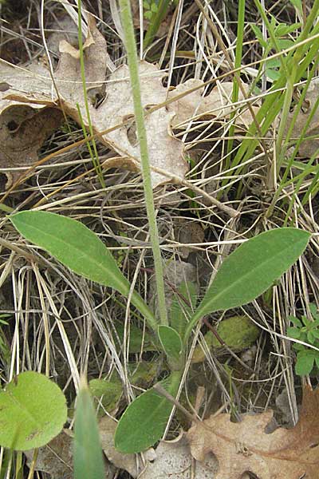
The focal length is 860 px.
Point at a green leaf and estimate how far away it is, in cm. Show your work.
Location: (76, 251)
Endpoints: (21, 212), (156, 322)
Size in pixels = √((156 − 21)² + (322 − 212)²) = 174 px
Physical size ≈ 6.7 cm
Distance from the camera = focal length × physical size / size in pixels = 860 × 6.7 / 174 = 33.1 cm
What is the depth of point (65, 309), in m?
0.367
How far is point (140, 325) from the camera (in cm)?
36.9
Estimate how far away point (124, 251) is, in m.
0.376
